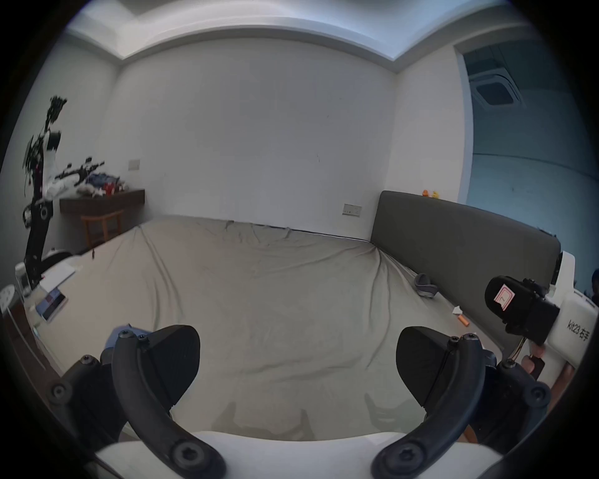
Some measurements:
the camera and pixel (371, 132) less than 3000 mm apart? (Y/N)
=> Y
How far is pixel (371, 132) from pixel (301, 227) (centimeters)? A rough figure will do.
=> 110 cm
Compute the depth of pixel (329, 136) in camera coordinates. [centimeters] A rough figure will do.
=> 134 cm
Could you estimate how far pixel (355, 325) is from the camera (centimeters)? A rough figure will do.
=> 53 cm
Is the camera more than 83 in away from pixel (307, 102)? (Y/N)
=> N
